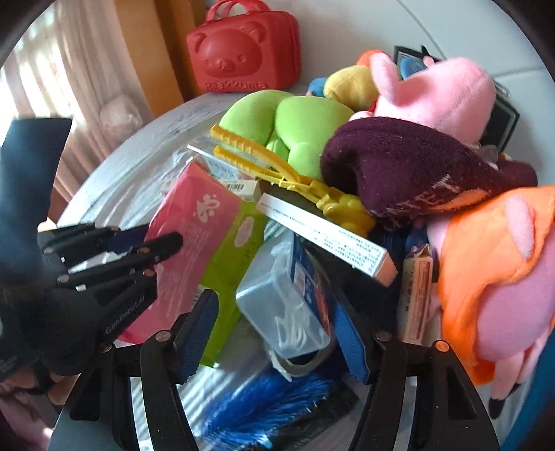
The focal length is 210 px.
Between pixel (176,275) and pixel (150,253), the one closer to the camera is pixel (150,253).
Between the blue brush at (264,406) and pixel (152,160), the one closer to the camera is the blue brush at (264,406).
Between pixel (433,323) and pixel (224,350), the one closer to the camera is pixel (433,323).
distance from pixel (150,253) to the blue brush at (264,406) is roughly 14.4 centimetres
The depth of pixel (402,274) is 16.2 centimetres.
From where the picture was taken, pixel (189,205) is about 16.7 centimetres away.
The distance of pixel (152,160) from pixel (189,205) is about 28.7 centimetres.
The 3D distance between pixel (402,274) and pixel (176,275) comes to 19.3 centimetres.
